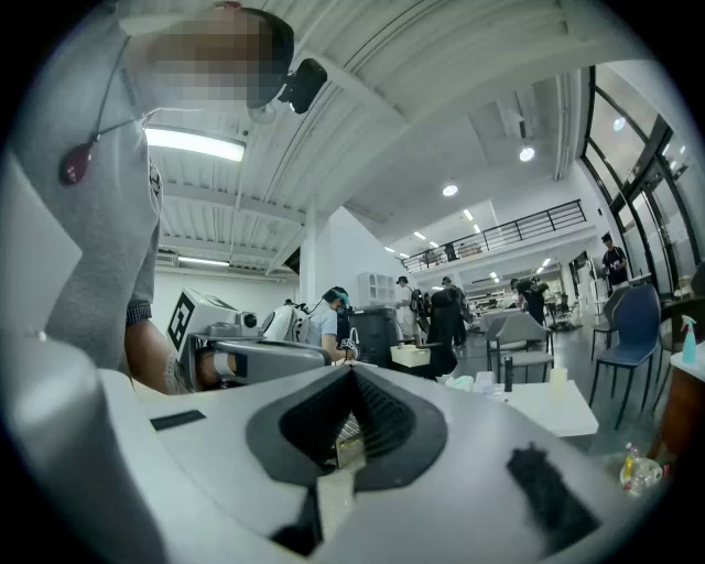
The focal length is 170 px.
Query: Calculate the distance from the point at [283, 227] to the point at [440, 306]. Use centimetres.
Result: 266.9 centimetres
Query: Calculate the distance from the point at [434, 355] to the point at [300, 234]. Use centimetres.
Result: 241.6 centimetres
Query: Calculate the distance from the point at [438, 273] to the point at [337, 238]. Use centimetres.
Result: 477.9 centimetres
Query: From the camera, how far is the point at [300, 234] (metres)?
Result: Roughly 2.497 metres.
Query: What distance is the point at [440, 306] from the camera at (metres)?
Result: Close to 1.618 metres.
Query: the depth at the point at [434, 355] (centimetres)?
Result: Approximately 120.2 centimetres.
